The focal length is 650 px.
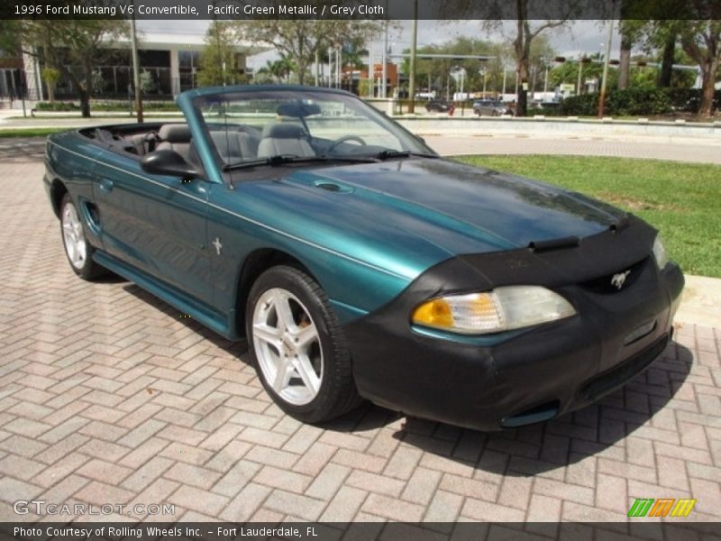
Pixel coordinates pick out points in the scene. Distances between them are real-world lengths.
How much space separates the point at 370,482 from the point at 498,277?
0.98 meters

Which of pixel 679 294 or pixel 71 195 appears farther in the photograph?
pixel 71 195

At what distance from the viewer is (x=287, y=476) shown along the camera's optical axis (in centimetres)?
267

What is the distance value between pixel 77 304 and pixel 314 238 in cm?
281

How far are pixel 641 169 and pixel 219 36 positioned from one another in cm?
3723

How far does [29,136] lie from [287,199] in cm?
2115

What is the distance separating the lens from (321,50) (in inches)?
1661

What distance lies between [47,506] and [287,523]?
933mm

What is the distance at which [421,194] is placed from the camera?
3.17 metres

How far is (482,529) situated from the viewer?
7.74ft

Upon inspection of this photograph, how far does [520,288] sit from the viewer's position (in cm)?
243

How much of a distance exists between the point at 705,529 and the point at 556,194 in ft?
5.87

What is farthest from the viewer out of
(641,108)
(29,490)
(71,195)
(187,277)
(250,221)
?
(641,108)

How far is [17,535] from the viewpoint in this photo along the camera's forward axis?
7.64 ft

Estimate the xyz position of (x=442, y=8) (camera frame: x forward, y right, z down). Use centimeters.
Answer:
(3419, 430, -1382)

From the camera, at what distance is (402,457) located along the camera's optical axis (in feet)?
9.21

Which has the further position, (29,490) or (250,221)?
(250,221)

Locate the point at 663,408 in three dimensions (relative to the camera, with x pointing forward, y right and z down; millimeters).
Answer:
(3273, 1533, 695)

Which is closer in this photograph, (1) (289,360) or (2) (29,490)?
(2) (29,490)

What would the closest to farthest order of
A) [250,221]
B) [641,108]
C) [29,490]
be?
1. [29,490]
2. [250,221]
3. [641,108]

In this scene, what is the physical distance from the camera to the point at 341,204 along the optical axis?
9.70 ft

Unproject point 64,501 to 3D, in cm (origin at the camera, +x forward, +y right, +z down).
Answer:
(251, -115, 89)

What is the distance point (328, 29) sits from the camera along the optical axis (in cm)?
3950
